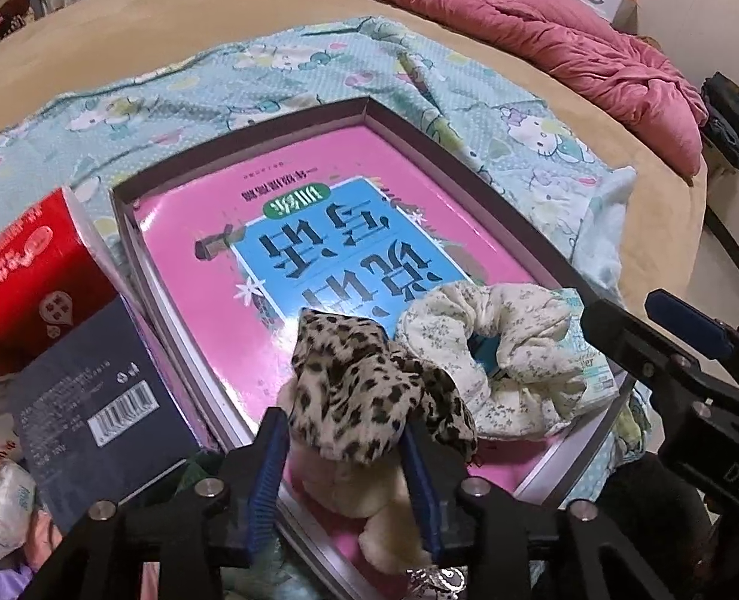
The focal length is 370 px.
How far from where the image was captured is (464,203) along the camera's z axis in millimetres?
266

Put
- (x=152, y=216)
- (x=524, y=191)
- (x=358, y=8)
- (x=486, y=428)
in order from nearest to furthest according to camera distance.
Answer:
(x=486, y=428) < (x=152, y=216) < (x=524, y=191) < (x=358, y=8)

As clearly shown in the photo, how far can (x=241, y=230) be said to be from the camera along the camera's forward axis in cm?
22.1

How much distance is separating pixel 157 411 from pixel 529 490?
181 millimetres

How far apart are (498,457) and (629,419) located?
4.52 inches

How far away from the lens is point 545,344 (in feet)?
0.53

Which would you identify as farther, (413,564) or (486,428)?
(486,428)

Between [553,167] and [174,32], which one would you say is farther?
[174,32]

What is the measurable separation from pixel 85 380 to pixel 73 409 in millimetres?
12

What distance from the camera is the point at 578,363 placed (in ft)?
0.50

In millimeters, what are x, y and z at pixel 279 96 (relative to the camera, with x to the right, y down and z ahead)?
(-87, -209, 324)

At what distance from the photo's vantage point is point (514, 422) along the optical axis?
0.16 meters

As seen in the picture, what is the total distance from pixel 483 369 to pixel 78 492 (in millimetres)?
184

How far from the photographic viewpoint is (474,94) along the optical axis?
36.8cm

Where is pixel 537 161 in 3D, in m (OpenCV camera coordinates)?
(0.172, -0.142, 0.330)

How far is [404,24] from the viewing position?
52.5cm

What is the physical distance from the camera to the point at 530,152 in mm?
336

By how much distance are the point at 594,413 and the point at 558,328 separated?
0.07 meters

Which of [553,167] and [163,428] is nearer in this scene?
[163,428]

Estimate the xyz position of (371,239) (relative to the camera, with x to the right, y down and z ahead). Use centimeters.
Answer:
(0.1, -3.9, 23.4)

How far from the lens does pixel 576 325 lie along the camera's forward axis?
7.65 inches

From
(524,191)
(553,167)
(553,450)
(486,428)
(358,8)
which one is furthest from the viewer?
(358,8)

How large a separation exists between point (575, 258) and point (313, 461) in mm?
231
